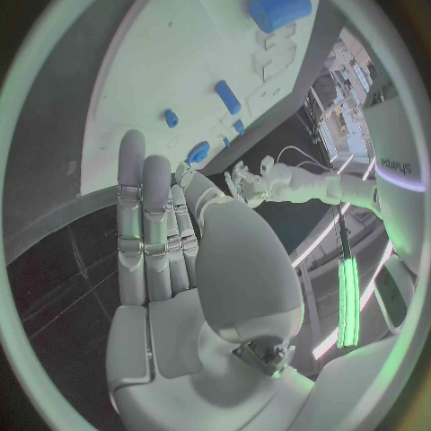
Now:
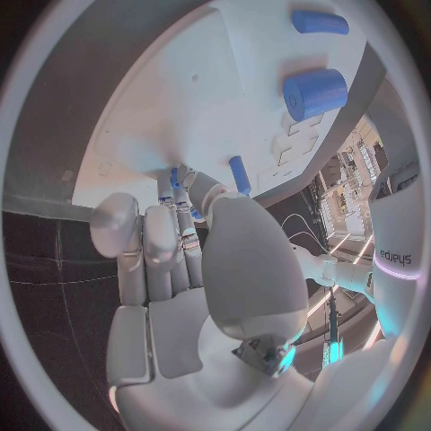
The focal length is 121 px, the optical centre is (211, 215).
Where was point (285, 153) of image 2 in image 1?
[266, 67]
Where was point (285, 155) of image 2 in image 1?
[267, 70]
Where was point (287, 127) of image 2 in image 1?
[262, 42]
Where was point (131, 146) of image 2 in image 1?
[124, 105]
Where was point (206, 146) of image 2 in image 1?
[191, 80]
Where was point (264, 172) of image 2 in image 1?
[252, 94]
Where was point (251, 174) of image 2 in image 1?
[240, 99]
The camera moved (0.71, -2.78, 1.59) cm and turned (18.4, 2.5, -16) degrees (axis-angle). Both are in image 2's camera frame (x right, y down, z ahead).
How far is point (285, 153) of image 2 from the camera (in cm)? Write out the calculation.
Same point in image 1: (266, 67)
Lens distortion: too large to triangulate
Depth by eye: about 14.3 cm
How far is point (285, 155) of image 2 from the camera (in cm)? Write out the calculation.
Same point in image 1: (267, 70)
Lens distortion: too large to triangulate
Depth by eye: about 15.0 cm
